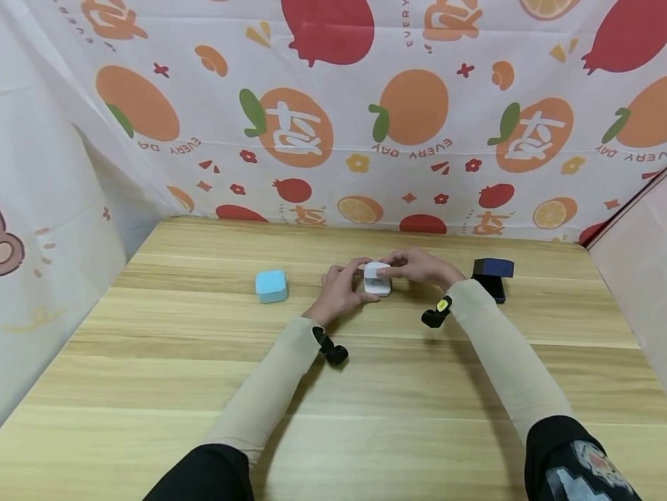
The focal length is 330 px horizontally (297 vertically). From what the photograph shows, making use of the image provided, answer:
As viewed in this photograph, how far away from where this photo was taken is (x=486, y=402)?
488 mm

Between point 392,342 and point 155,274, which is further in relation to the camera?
point 155,274

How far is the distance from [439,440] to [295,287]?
1.255 ft

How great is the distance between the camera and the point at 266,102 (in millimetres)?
529

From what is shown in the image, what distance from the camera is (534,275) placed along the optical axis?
678 millimetres

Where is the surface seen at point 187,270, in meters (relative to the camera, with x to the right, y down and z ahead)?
(-0.286, 0.044, 0.713)

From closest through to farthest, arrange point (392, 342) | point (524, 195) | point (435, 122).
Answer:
point (435, 122), point (392, 342), point (524, 195)

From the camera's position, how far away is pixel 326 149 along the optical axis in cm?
58.7

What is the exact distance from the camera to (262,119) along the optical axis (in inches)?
21.74

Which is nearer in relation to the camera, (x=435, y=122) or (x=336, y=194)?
(x=435, y=122)

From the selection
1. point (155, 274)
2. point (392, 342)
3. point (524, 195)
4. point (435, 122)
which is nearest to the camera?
point (435, 122)

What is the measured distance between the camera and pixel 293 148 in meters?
0.594

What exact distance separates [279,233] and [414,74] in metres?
0.470

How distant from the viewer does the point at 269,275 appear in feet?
2.086

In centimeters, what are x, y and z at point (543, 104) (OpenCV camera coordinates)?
(33.5, -26.2, 47.8)

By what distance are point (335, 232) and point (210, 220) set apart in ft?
0.927

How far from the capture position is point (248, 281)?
2.258 feet

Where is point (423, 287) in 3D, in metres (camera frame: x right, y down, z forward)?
(0.182, 0.084, 0.650)

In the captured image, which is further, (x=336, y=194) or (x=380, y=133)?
(x=336, y=194)

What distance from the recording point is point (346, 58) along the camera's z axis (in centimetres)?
44.8

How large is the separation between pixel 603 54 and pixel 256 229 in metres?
0.721

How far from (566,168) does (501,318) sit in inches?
15.03

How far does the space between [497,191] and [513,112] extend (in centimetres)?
19.2
